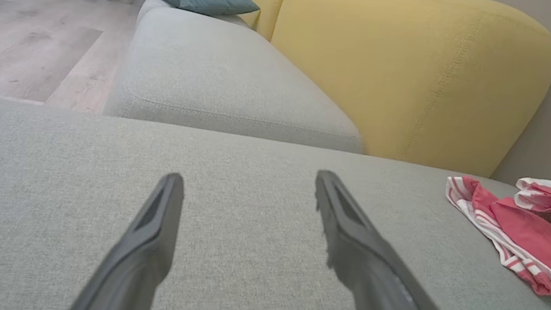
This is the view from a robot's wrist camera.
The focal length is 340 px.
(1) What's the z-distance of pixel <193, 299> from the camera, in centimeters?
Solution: 22.5 cm
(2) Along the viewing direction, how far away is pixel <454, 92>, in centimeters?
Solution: 69.6 cm
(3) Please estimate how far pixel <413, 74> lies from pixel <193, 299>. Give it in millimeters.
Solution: 677 mm
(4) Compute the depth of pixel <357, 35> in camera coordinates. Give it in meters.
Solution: 0.959 m
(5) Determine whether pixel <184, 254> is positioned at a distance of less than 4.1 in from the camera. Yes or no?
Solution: no
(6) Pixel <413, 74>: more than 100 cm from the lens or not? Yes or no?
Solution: no
